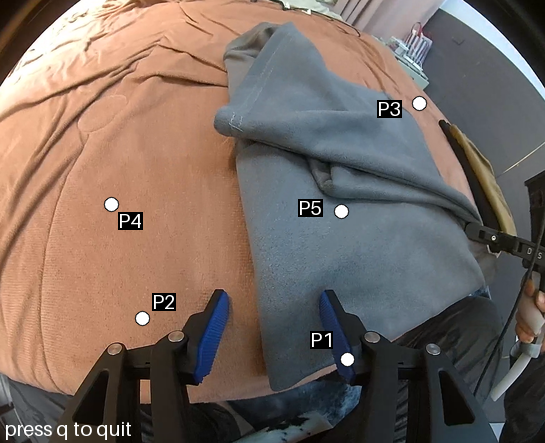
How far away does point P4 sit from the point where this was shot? Roughly 11.2cm
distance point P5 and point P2 Roughly 14.0cm
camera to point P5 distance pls Roughly 14.3cm
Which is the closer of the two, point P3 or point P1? Point P1
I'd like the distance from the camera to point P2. Roughly 9.4cm
